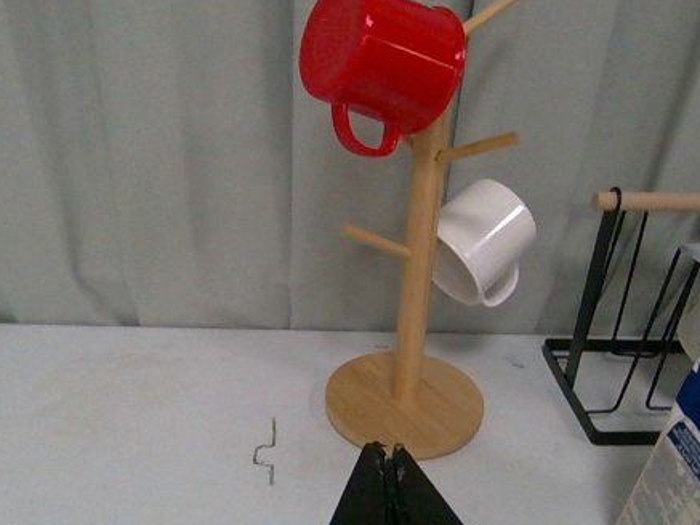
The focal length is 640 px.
Please identify which of point (601, 312) and point (447, 117) is nearest the camera.
Point (447, 117)
Please identify which of point (209, 391) and point (527, 517) is nearest the camera.
Point (527, 517)
i need the depth for point (258, 452)
Use millimetres.
459mm
depth from camera for point (486, 63)
Use millimetres.
468mm
What depth does the camera see point (587, 66) at (millimetres)?
478mm
